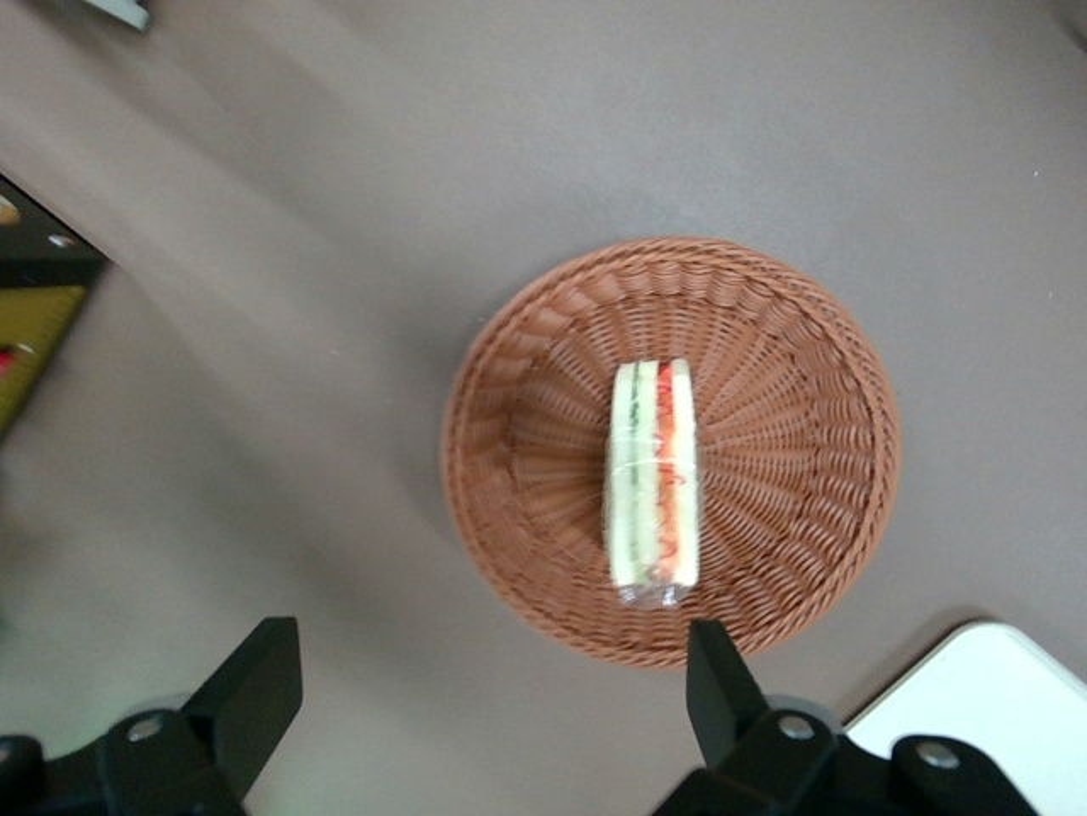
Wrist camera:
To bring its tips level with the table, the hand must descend 12.7 in.
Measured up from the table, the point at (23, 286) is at 2.7 in.
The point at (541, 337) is 0.9 in above the table.
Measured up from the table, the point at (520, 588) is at 1.9 in.
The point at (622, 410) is 2.1 in above the table.
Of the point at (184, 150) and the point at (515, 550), the point at (184, 150) is lower.
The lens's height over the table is 18.4 in.
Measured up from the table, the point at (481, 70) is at 0.0 in.
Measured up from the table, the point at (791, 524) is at 0.6 in.
